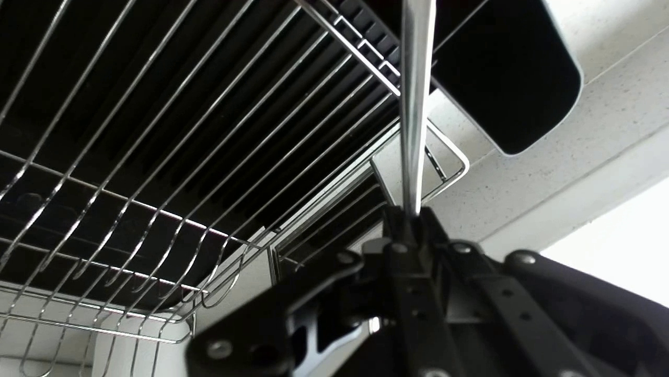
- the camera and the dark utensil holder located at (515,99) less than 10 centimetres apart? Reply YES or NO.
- NO
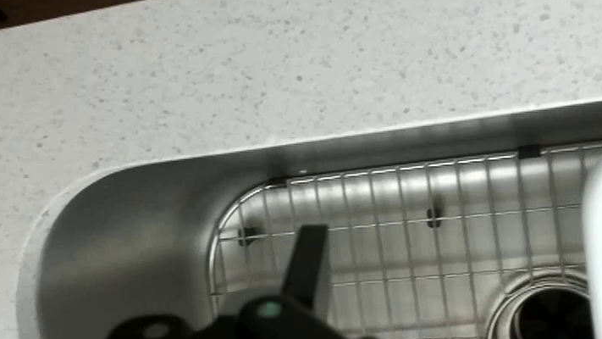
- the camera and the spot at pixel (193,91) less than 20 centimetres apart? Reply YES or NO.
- NO
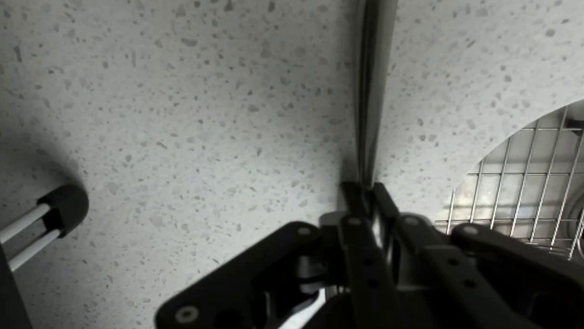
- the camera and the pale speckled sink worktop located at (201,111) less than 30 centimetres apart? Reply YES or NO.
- YES
